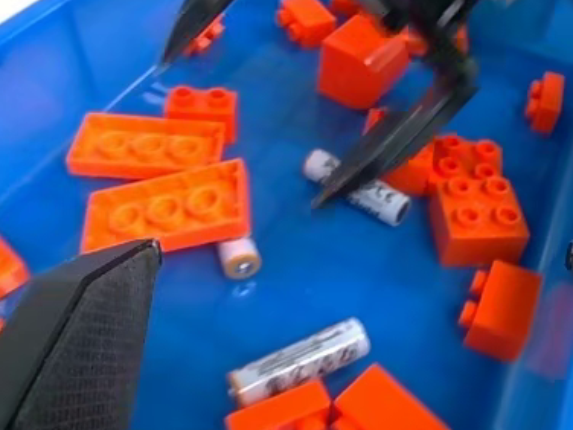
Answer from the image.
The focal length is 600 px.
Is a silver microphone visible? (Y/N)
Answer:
N
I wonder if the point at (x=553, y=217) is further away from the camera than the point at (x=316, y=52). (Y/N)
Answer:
N
